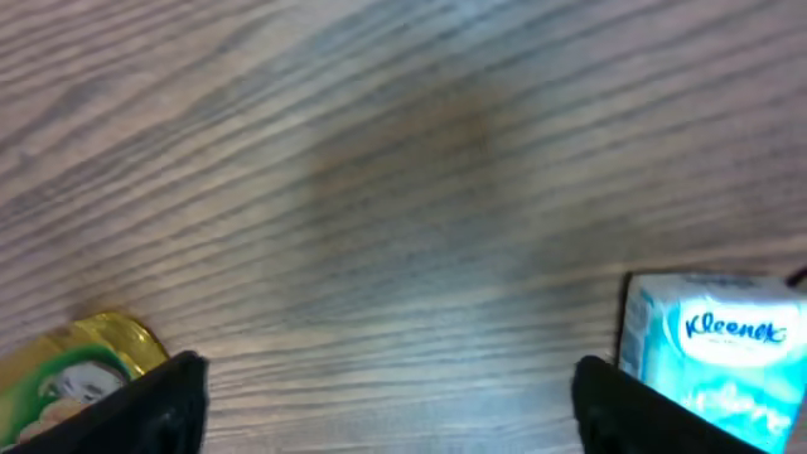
Prompt: Interpolating halfway from the Kleenex pack located at (719, 343) toward the bottle located at (72, 370), is the new point to the left or right of where you started?
Response: left

Prompt: Turn this photo 90° to the right: does the bottle located at (72, 370) end up above or below the Kleenex pack located at (719, 343)?
Response: above

